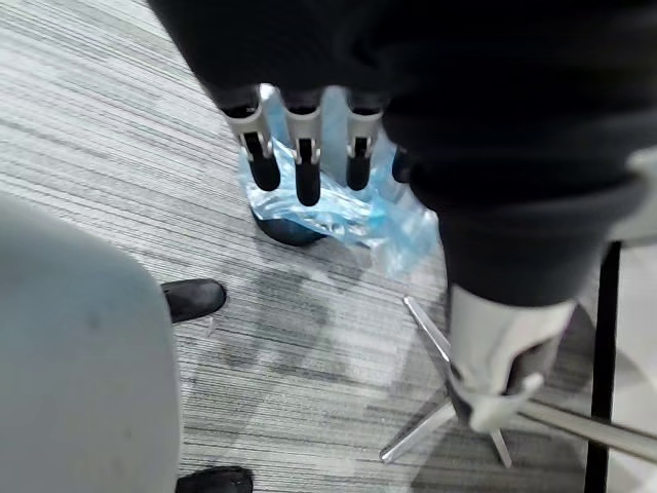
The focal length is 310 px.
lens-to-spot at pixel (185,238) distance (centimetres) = 54
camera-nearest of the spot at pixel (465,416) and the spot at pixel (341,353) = spot at pixel (465,416)
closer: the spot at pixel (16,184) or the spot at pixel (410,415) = spot at pixel (16,184)
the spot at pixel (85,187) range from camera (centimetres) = 49
